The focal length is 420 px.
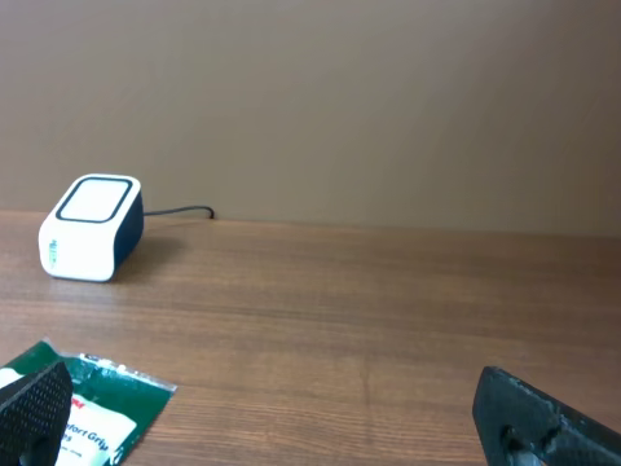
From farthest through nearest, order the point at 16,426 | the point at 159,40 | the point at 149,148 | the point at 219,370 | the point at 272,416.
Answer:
the point at 149,148 > the point at 159,40 > the point at 219,370 > the point at 272,416 > the point at 16,426

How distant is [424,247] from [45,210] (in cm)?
57.1

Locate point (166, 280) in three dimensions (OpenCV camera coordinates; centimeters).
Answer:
(-16.5, 5.4, 46.8)

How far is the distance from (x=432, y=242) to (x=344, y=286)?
0.187 meters

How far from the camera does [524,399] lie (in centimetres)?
8.1

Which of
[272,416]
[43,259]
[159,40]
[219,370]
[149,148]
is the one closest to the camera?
[272,416]

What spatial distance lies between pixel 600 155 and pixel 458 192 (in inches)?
7.60

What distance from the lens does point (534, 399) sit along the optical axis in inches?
3.11

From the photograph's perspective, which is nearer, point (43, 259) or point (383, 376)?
point (383, 376)

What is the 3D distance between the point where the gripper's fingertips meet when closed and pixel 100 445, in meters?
0.244

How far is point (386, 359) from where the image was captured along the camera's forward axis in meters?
0.380

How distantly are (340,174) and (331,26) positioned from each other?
19.3 centimetres

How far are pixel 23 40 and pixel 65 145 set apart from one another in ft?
0.464

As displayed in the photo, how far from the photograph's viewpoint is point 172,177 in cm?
60.3

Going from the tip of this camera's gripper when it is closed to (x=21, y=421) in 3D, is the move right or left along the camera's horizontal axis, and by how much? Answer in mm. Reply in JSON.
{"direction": "left", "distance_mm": 44}

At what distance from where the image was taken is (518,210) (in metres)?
0.644

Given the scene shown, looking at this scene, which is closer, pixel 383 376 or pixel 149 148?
pixel 383 376

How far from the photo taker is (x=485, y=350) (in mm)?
404

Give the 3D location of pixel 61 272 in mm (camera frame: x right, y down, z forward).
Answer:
(-280, 45, 448)

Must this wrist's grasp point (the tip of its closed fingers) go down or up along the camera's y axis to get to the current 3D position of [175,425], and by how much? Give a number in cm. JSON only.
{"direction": "down", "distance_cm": 10.5}

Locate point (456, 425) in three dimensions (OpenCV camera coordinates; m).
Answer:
(0.108, 0.143, 0.322)

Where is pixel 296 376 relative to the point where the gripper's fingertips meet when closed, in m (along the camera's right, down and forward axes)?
(-0.003, 0.085, 0.257)

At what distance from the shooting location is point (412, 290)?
489 mm

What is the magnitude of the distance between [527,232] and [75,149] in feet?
2.235

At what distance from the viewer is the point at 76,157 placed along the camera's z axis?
1.914ft

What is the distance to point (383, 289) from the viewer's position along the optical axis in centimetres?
48.7

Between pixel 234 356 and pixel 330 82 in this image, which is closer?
pixel 234 356
